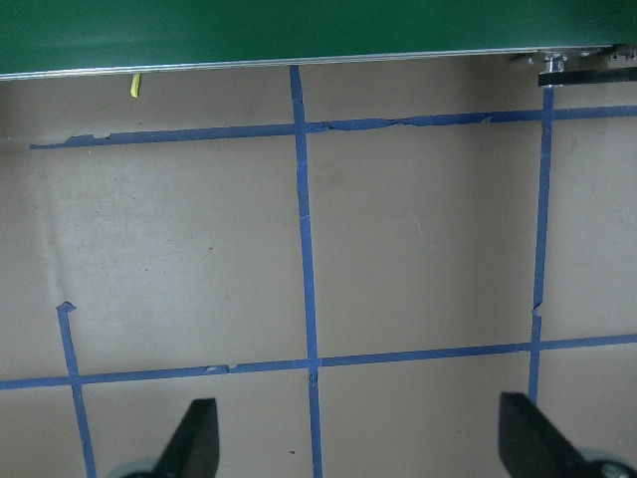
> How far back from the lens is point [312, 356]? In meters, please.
Approx. 0.488 meters.
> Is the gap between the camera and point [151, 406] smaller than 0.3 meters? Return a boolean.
False
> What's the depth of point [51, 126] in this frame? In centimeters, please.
Approx. 42.6 centimeters.
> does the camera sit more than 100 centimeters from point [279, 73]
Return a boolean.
False
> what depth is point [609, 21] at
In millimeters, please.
Approx. 361 millimeters.
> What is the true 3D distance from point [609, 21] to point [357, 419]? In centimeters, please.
Approx. 44.1 centimeters.
